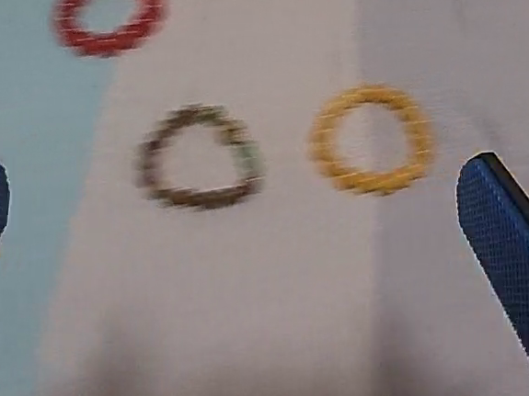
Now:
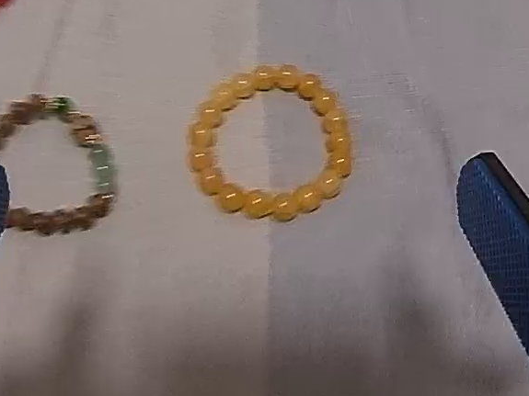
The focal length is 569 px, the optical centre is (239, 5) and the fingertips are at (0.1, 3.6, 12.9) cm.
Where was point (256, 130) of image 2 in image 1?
[360, 131]
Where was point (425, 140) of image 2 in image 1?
[482, 138]
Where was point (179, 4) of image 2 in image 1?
[294, 36]
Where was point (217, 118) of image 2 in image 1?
[331, 122]
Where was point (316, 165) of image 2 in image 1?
[404, 156]
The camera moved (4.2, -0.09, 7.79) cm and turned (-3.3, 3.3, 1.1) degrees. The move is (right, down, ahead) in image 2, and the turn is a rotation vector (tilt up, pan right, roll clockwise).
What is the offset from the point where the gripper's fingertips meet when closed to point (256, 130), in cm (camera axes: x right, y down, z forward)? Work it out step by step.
Match in image 1: (360, 131)
Lens distortion: too large to triangulate
Depth by eye ~ 22.0 cm
Right of the camera = (x - centre x) * depth / focal length = (256 - 239) * 22.0 / 569 = 0.7 cm
Down from the camera = (y - centre y) * depth / focal length = (130 - 5) * 22.0 / 569 = 4.8 cm
Offset = (right, down, depth) - fingertips = (0.7, 4.8, 22.0) - (0.1, 3.6, 12.9) = (0.6, 1.2, 9.1) cm
Between the fingers? no
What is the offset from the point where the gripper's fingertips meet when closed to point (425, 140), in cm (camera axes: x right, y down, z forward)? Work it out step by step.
Match in image 1: (482, 138)
Lens distortion: too large to triangulate
Depth by eye ~ 21.5 cm
Right of the camera ~ 7.5 cm
Down from the camera ~ 5.4 cm
Offset = (right, down, depth) - fingertips = (7.5, 5.4, 21.5) - (0.1, 3.6, 12.9) = (7.4, 1.8, 8.6) cm
Between the fingers? no
